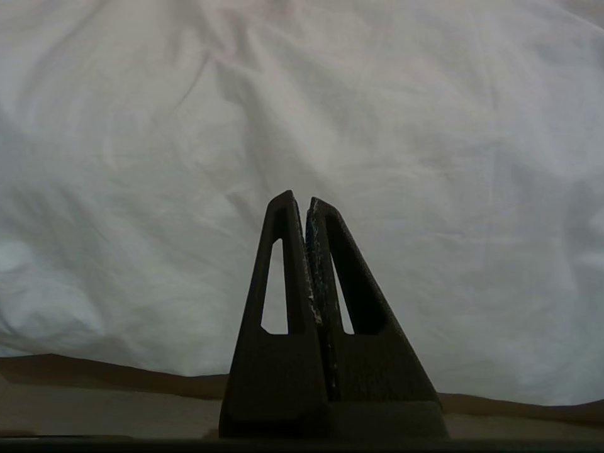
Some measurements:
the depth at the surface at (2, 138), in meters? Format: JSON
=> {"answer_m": 0.294}
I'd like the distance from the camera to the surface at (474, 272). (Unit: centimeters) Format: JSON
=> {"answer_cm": 30.4}
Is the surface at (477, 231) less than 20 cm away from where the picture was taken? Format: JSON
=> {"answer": false}
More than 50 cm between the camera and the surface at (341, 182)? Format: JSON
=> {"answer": false}
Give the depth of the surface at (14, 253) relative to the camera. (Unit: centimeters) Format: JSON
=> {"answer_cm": 31.3}
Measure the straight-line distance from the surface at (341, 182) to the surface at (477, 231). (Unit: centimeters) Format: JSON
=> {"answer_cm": 10.5}
